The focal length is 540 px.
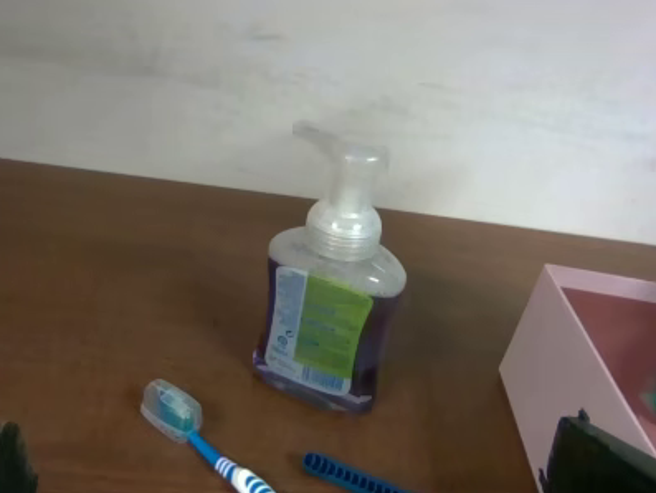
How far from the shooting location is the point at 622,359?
38.0cm

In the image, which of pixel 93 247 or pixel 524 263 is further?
pixel 524 263

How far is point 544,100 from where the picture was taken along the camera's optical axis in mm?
590

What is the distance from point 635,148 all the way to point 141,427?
1.944ft

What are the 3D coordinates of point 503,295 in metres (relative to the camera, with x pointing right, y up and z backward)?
(0.161, -0.045, -0.505)

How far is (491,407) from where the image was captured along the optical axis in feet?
1.208

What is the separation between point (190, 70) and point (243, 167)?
0.120 meters

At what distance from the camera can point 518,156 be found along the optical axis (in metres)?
0.621

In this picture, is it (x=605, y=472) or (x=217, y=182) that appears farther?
(x=217, y=182)

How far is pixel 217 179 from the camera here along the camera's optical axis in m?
0.620

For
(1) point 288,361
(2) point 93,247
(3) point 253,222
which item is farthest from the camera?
(3) point 253,222

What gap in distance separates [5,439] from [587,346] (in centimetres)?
27.3

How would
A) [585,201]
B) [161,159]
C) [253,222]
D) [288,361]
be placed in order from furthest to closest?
[585,201], [161,159], [253,222], [288,361]

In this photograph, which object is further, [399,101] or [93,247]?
[399,101]

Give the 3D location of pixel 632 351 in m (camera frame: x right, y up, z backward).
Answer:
(0.207, -0.072, -0.376)

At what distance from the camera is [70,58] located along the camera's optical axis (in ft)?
1.797

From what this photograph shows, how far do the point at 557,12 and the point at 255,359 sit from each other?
0.456 meters

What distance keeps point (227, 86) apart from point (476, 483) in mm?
446

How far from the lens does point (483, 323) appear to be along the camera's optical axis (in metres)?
0.457

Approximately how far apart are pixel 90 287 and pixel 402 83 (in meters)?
0.373

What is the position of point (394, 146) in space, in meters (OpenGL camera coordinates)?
(0.073, 0.112, -0.610)

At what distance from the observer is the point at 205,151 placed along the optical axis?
1.978ft

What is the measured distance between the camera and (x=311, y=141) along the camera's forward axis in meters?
0.603
